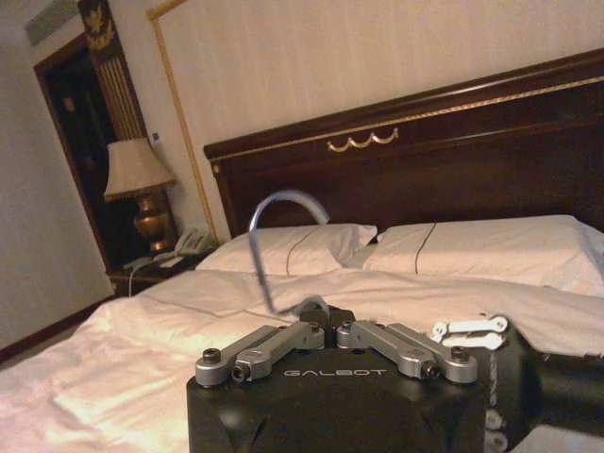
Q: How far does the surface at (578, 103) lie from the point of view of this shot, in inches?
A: ~48.7 in
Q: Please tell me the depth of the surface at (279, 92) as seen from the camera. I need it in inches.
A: ~74.2 in
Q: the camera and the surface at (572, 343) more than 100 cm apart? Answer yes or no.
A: No
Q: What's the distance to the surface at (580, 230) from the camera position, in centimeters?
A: ~119.5 cm
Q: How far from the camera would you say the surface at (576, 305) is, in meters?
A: ~0.790 m
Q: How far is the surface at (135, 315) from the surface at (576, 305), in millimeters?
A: ~1297 mm
